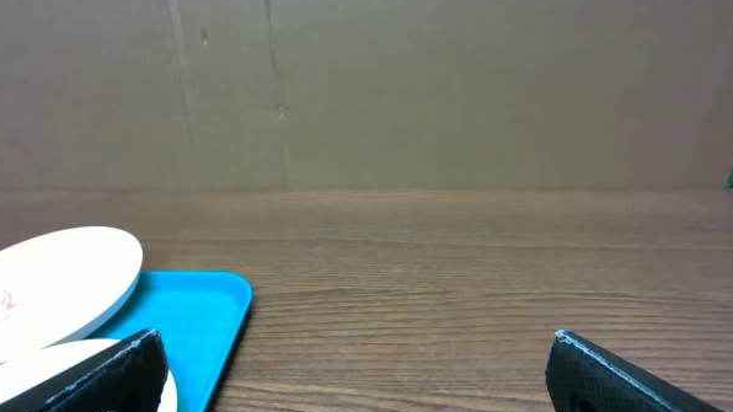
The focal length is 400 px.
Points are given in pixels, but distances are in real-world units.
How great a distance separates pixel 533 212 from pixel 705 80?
0.276 m

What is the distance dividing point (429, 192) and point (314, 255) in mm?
231

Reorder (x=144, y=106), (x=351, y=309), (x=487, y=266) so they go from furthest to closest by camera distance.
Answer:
(x=144, y=106), (x=487, y=266), (x=351, y=309)

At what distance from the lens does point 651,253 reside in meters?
0.449

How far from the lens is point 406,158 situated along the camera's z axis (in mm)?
609

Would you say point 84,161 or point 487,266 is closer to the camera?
point 487,266

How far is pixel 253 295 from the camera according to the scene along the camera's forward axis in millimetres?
402

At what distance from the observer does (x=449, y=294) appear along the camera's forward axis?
0.396 m

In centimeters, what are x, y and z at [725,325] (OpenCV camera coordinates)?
(30.7, 10.2, 34.9)

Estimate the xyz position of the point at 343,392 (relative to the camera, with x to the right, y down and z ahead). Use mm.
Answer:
(-17, 139, 295)

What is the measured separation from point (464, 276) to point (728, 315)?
226 millimetres

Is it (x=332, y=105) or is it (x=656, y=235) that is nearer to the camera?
(x=656, y=235)

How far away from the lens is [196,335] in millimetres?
348

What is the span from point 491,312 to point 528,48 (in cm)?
35.9

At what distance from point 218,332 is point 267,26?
0.411 metres

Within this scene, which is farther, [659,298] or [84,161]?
[84,161]

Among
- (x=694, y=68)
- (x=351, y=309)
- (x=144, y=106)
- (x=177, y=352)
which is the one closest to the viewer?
(x=177, y=352)

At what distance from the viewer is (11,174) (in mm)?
677

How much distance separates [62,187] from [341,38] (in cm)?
55.4

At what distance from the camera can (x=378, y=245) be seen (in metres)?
0.482

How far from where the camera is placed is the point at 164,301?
0.388m

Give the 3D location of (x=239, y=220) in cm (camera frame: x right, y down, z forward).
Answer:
(-17.7, 2.1, 54.9)

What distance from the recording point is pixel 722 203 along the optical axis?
1.819 ft
